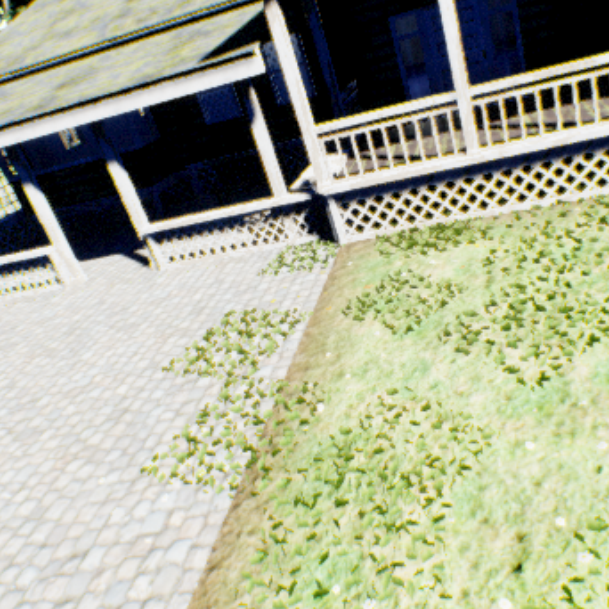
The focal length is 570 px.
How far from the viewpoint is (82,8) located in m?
15.9

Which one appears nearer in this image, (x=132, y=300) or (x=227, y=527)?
(x=227, y=527)

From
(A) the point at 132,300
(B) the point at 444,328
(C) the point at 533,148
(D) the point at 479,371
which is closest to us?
(D) the point at 479,371

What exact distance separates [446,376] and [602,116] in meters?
5.80

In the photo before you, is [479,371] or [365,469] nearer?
[365,469]

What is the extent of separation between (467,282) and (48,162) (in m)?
14.7

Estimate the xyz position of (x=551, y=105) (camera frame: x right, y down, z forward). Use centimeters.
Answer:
(468, -377, 1027)

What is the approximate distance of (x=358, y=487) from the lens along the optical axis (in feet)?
16.3

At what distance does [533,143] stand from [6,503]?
8.25 metres

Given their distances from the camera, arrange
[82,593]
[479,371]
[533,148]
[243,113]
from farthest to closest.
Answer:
[243,113] > [533,148] > [479,371] > [82,593]

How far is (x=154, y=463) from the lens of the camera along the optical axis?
243 inches

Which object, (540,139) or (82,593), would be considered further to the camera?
(540,139)

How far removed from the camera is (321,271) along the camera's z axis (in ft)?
30.3

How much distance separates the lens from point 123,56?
39.1ft

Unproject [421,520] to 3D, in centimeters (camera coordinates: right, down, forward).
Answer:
(92, 166, 448)

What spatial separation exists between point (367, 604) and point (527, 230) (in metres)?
6.06

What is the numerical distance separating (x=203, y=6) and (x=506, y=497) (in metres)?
11.6

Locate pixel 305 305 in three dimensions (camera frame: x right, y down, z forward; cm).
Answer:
(4, -1, 834)

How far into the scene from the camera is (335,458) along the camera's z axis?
212 inches

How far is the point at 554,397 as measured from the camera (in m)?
5.15

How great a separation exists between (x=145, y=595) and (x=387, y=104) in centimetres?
1055

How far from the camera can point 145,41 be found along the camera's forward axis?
12520 millimetres

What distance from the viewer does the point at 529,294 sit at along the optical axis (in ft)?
22.2
